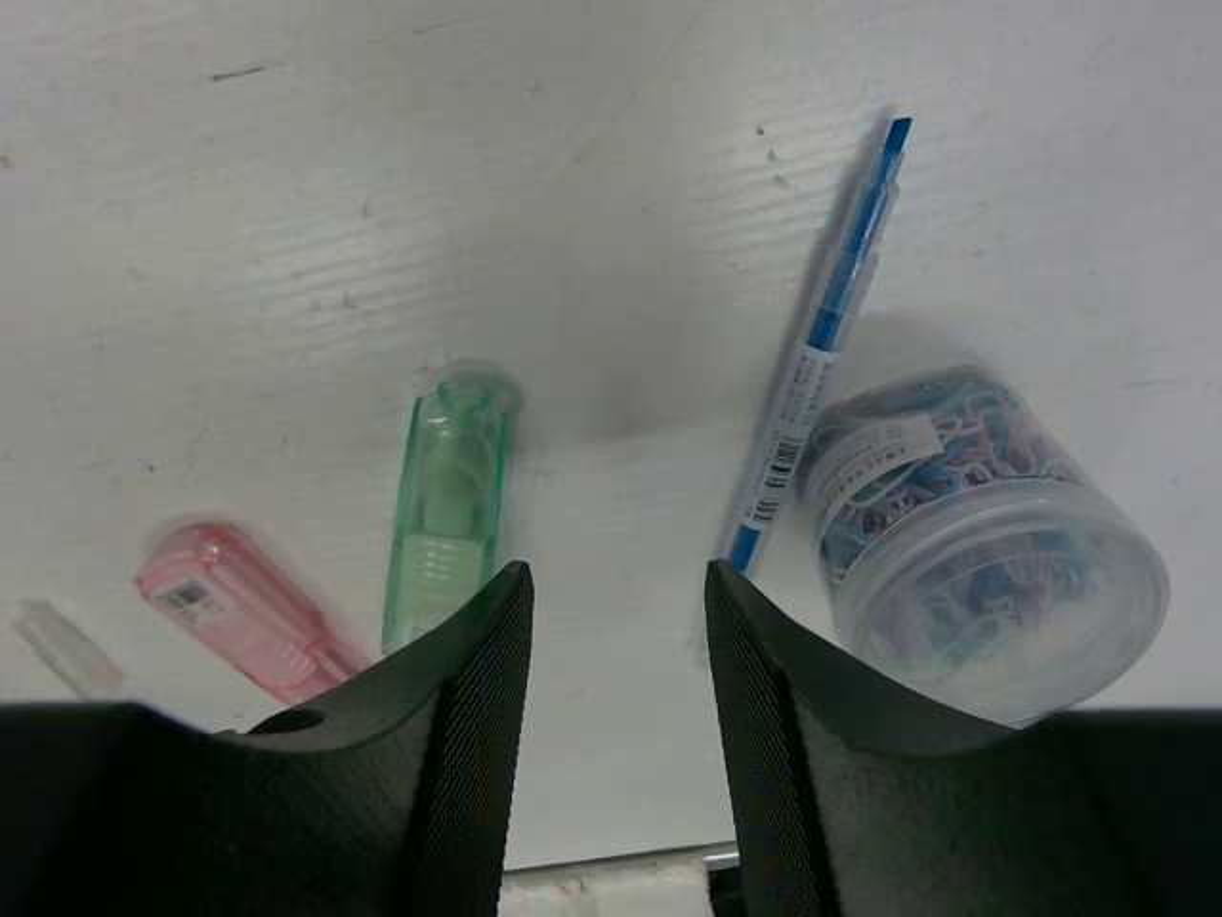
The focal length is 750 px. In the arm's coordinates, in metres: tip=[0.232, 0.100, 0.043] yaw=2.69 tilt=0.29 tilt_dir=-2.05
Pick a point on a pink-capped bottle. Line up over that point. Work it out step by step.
Pink-capped bottle: at (205, 577)
Spot straight below the gripper: (619, 463)
Gap right in the picture ≈ -0.099 m
Gap up in the picture ≈ -0.021 m
Picture right, in the arm's axes = (cos(yaw), sin(yaw)) = (cos(2.69), sin(2.69)) = (-0.900, 0.436)
Picture up, in the arm's axes = (-sin(yaw), cos(yaw)) = (-0.436, -0.900)
Move = gap right · picture right + gap up · picture up = -0.099 · (-0.900, 0.436) + (-0.021) · (-0.436, -0.900) = (0.098, -0.024) m
Goal = tip + move = (0.232, 0.100) + (0.098, -0.024) = (0.330, 0.076) m
Length of the move = √(0.098² + (-0.024)²) = 0.101 m
Lined up already (within 0.02 m)? 0.101 ≥ 0.02, so no
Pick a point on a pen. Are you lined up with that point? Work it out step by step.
Pen: at (837, 297)
Spot straight below the gripper: (619, 463)
Gap right in the picture ≈ 0.046 m
Gap up in the picture ≈ 0.041 m
Picture right, in the arm's axes = (cos(yaw), sin(yaw)) = (cos(2.69), sin(2.69)) = (-0.900, 0.436)
Picture up, in the arm's axes = (-sin(yaw), cos(yaw)) = (-0.436, -0.900)
Move = gap right · picture right + gap up · picture up = 0.046 · (-0.900, 0.436) + 0.041 · (-0.436, -0.900) = (-0.059, -0.017) m
Goal = tip + move = (0.232, 0.100) + (-0.059, -0.017) = (0.173, 0.083) m
Length of the move = √((-0.059)² + (-0.017)²) = 0.061 m
Lined up (within 0.02 m)? 0.061 ≥ 0.02, so no
